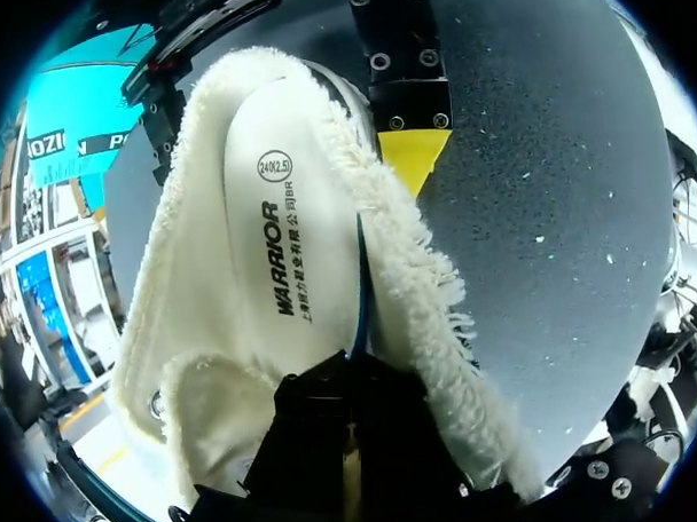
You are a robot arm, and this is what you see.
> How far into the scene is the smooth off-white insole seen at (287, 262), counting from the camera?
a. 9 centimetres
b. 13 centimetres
a. 9 centimetres
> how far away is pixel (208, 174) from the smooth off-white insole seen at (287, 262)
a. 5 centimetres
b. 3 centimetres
a. 5 centimetres
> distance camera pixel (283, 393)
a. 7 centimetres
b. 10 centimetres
a. 7 centimetres
